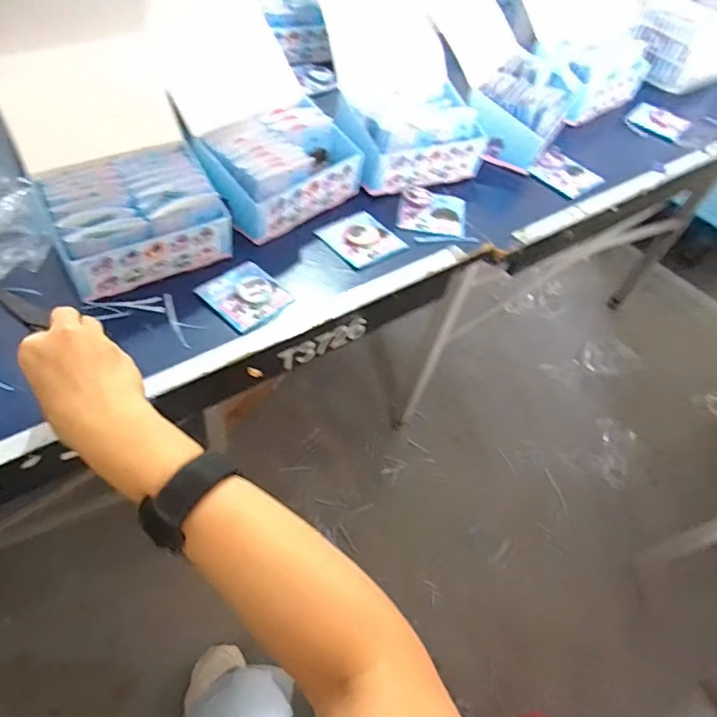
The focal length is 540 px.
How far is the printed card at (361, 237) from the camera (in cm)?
55.3
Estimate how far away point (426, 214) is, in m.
0.578
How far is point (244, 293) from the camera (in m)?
0.488
